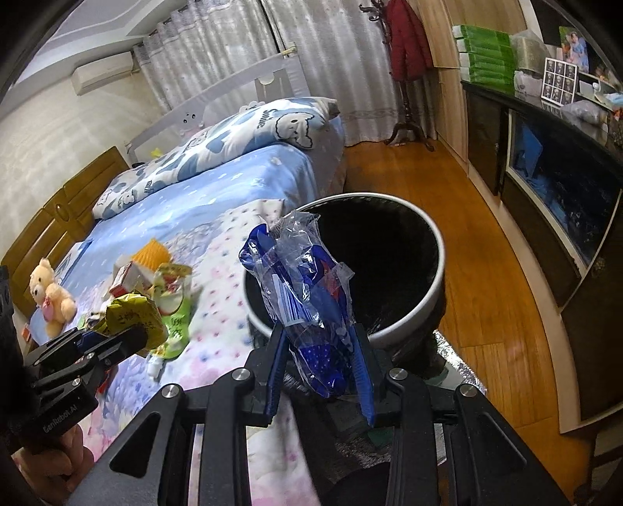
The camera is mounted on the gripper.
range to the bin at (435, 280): 169mm.
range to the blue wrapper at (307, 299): 108mm.
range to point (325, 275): 114mm.
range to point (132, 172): 1575mm.
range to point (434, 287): 165mm.
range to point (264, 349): 94mm.
